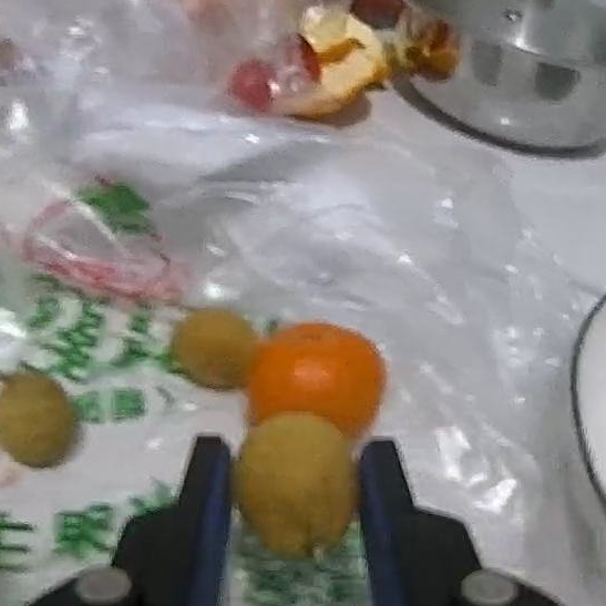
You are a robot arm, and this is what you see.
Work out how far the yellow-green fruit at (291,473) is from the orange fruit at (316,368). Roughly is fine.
~3 in.
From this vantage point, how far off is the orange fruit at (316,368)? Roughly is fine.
~7 in.
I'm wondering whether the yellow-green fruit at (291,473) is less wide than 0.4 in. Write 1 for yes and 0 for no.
0
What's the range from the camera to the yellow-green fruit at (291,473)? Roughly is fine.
~4 in.
